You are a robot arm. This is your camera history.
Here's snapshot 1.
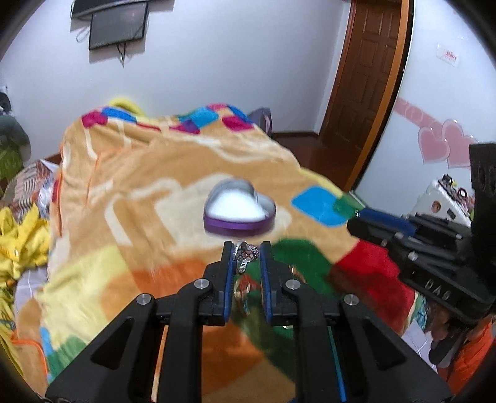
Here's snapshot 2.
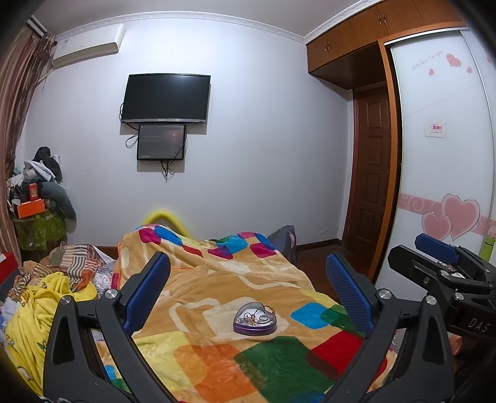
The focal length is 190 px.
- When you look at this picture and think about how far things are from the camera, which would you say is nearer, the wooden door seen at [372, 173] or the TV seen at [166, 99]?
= TV
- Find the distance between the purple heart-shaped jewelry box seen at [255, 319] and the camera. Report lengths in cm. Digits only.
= 39.5
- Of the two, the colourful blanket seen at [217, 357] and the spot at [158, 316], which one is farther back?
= spot at [158, 316]
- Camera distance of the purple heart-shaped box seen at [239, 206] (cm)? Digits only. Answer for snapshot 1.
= 28.0
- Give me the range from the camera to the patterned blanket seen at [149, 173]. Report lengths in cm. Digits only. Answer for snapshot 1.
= 30.9
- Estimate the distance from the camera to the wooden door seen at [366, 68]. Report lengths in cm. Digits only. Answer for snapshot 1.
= 125.8
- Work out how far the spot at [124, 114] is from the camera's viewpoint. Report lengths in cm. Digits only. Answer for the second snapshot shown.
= 117.7
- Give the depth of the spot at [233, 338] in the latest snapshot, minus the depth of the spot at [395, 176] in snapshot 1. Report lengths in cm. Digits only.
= -56.4
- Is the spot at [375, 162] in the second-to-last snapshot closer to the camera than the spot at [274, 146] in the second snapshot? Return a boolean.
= True
